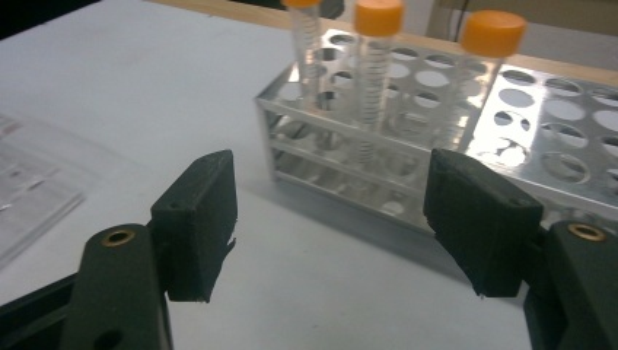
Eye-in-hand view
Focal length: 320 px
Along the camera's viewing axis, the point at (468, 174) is 8.3 cm out.
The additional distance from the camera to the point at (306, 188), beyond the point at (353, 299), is 5.2 cm.
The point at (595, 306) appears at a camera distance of 4.8 cm.
